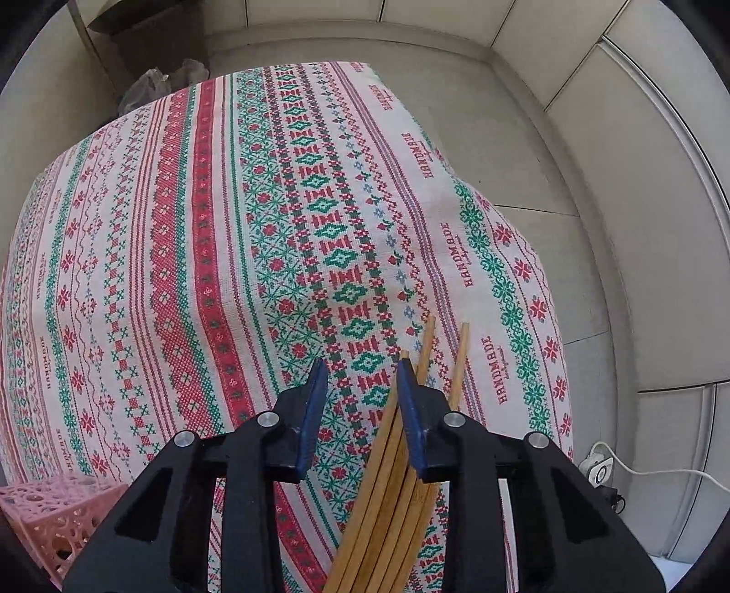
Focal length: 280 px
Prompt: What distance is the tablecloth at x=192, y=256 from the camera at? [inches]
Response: 5.2 inches

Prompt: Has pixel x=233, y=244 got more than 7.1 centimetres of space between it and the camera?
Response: yep

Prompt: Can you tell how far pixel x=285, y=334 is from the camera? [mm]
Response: 132 millimetres

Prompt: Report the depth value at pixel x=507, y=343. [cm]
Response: 15.2 centimetres

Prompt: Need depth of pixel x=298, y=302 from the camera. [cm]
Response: 13.4 centimetres

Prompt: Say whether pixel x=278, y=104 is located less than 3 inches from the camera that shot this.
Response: nope

